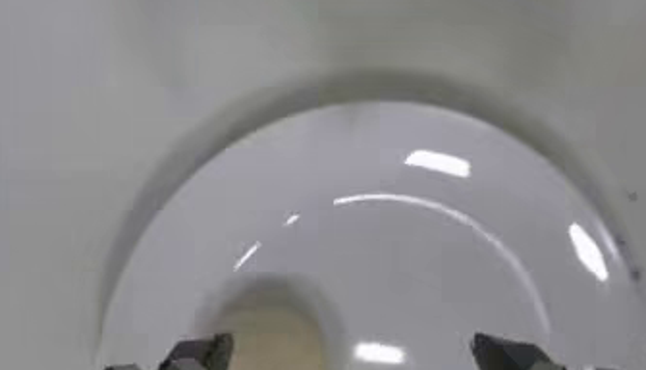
> Is pixel 378,70 less than 28 inches from the camera? (Y/N)
Y.
> Give me the direct distance from pixel 10,264 to pixel 376,237. Use inches.
About 8.4 inches apart.
> If you measured straight from pixel 276,295 to pixel 373,141 with a ruler, what would you get (inches)?
They're about 4.1 inches apart.
